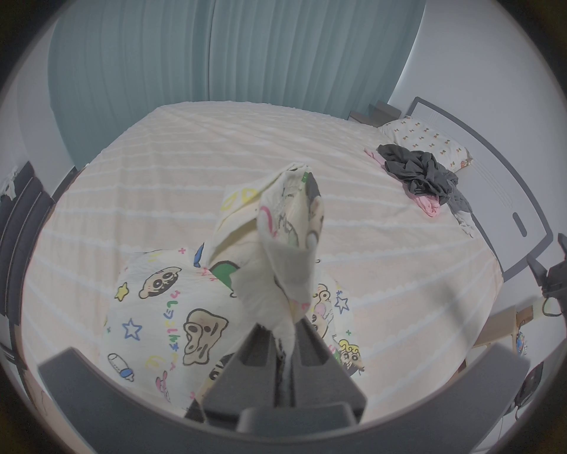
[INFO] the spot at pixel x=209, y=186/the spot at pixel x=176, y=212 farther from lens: The spot at pixel x=209, y=186
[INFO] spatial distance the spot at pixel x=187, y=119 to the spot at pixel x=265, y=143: 427 mm
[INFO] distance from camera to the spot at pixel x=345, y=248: 266 mm
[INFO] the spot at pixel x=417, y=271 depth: 263 mm
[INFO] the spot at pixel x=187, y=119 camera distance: 525 mm
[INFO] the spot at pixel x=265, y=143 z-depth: 457 mm
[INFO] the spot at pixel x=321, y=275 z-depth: 221 mm
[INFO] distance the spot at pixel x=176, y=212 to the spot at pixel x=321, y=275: 275 mm
